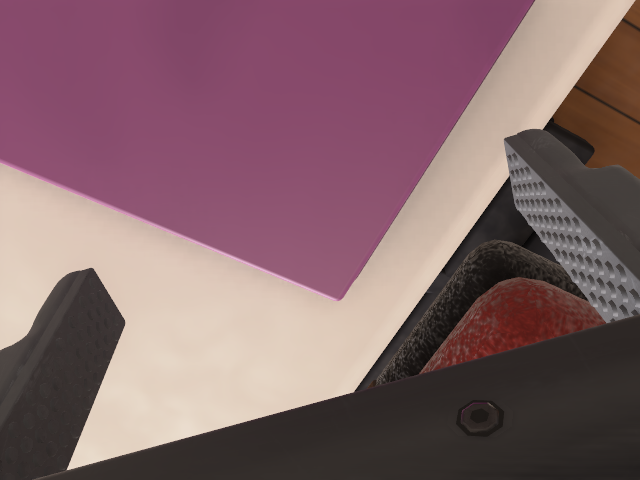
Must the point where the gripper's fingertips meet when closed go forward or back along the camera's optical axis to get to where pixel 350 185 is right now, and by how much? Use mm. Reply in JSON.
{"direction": "forward", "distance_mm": 27}

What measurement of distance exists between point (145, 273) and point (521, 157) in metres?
0.170

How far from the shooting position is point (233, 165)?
0.587 feet

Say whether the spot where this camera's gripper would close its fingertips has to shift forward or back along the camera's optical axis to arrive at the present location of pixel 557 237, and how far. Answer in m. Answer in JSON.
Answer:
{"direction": "back", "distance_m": 0.032}

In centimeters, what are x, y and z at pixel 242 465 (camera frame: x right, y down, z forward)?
(-0.8, 2.5, 6.4)

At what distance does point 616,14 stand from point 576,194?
12.5cm

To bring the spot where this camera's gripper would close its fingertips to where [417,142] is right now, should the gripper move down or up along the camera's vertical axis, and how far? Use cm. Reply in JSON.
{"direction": "up", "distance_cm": 2.8}

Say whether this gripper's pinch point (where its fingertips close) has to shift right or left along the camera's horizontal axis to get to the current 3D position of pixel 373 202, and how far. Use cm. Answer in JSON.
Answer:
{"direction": "right", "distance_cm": 2.2}

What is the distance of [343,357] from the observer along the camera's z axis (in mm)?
274

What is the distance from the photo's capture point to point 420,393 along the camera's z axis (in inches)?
2.55

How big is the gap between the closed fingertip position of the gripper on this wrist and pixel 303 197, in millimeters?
31

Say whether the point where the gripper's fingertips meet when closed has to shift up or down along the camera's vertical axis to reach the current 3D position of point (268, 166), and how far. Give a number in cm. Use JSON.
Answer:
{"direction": "up", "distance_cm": 2.1}

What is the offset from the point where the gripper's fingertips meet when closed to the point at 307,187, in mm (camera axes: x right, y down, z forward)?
(1, -15, 27)

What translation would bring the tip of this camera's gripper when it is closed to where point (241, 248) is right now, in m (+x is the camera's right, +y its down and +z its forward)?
(-0.021, 0.004, 0.037)

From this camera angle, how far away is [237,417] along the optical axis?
29.2 centimetres

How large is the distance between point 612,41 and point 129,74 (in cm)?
99.7

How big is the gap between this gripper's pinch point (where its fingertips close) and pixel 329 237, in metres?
0.037

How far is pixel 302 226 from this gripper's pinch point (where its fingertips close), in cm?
3.4

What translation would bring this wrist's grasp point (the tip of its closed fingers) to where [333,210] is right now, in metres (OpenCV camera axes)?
(0.009, -0.008, 0.031)

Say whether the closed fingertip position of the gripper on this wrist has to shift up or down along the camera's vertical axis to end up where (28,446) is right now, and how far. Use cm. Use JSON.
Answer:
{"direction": "down", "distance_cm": 4.0}
